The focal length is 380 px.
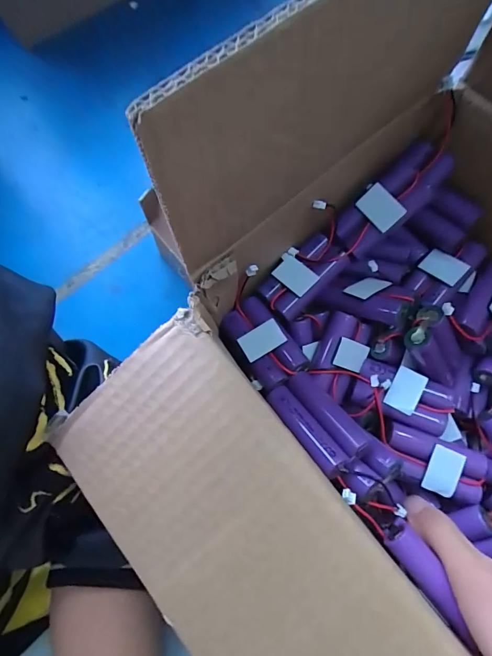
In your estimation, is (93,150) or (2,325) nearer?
(2,325)

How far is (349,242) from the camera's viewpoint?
0.273 m

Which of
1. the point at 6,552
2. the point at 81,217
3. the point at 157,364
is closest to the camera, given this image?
the point at 157,364

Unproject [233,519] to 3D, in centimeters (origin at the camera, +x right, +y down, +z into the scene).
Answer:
(-0.6, 9.2, 18.2)

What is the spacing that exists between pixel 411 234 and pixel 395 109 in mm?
93

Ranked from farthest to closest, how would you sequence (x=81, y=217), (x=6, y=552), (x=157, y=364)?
(x=81, y=217), (x=6, y=552), (x=157, y=364)

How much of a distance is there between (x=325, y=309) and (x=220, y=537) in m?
0.169

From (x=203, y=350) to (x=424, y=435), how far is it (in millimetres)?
175

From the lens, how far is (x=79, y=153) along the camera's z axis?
4.530 ft

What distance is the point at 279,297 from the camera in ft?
0.898

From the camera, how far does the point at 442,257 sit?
29.2 cm

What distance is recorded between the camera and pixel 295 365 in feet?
0.842

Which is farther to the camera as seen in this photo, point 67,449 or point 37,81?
point 37,81

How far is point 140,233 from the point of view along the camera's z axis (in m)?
1.163

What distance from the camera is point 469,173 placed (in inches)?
10.10

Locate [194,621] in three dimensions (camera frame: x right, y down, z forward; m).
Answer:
(-0.025, 0.142, 0.183)

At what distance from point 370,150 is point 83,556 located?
319 mm

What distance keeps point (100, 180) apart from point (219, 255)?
4.455ft

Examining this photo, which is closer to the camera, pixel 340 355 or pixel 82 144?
pixel 340 355

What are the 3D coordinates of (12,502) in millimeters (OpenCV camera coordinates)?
(-127, 95, 206)

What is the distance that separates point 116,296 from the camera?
118.2 centimetres

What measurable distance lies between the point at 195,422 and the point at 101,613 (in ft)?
0.515

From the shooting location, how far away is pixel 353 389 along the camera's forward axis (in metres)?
0.277
